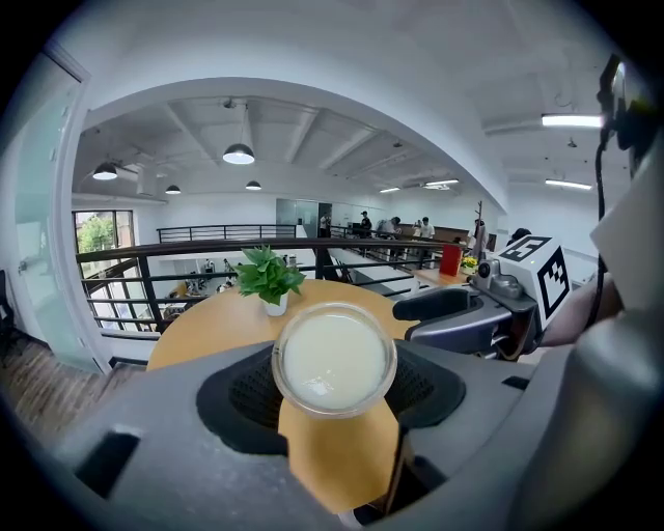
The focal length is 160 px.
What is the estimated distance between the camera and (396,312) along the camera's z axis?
0.19 metres

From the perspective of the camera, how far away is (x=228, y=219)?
5294 millimetres

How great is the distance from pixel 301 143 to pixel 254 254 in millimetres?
5147

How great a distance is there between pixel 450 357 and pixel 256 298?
0.78m

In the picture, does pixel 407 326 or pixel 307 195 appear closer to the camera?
pixel 407 326

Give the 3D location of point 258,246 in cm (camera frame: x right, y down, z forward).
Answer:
(-48.1, -11.6, 99.4)

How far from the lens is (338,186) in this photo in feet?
21.26

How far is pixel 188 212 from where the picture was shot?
447.8 centimetres

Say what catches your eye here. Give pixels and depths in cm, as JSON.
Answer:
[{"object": "cup", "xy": [334, 359], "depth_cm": 6.8}]

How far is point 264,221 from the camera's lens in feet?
19.15

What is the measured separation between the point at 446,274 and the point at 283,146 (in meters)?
5.45

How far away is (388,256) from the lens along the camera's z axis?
13.823 ft

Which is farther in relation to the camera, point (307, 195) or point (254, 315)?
point (307, 195)

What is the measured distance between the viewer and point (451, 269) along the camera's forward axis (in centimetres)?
122.6

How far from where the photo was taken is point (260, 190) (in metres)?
5.45

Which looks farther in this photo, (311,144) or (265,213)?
(265,213)

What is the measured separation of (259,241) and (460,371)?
1.10 meters

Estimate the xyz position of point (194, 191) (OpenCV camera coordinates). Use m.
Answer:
(-4.971, -2.645, 4.355)
